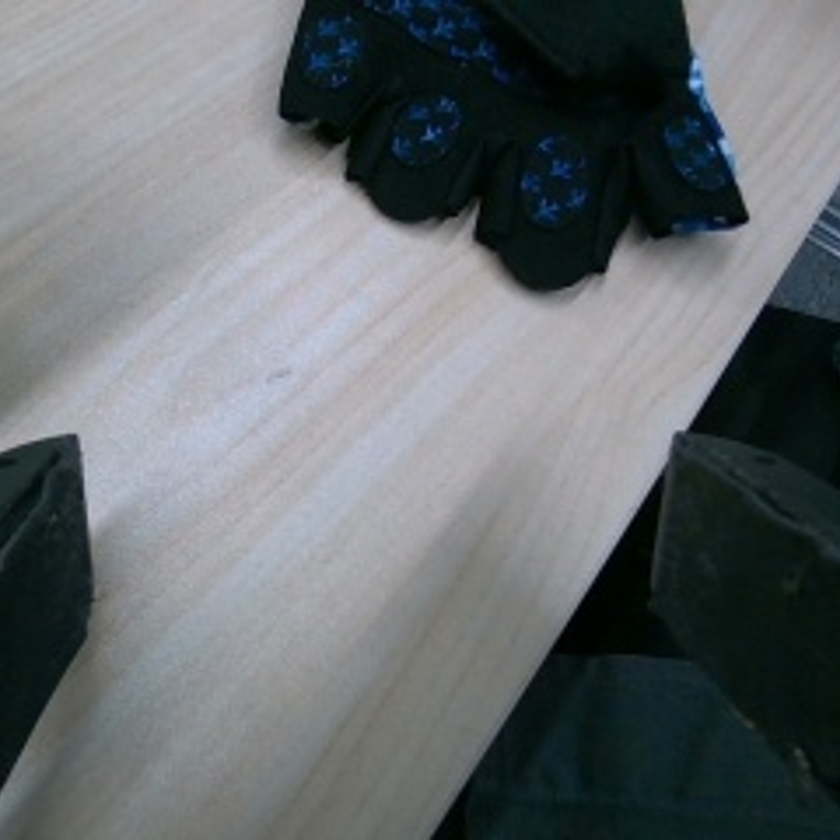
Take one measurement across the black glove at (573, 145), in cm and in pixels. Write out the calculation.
Real size ≈ 7.3 cm
Edges: (348, 145), (726, 145)
Size in the image = 726 − 348 = 378 px
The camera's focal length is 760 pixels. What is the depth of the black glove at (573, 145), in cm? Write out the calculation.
Distance from the camera = focal length × real size ÷ size in the image = 760 × 7.3 ÷ 378 = 14.7 cm
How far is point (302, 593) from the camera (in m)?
0.11
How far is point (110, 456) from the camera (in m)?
0.11
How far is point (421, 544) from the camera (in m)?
0.11
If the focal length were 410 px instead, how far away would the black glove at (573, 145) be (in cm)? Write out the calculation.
Distance from the camera = focal length × real size ÷ size in the image = 410 × 7.3 ÷ 378 = 7.9 cm
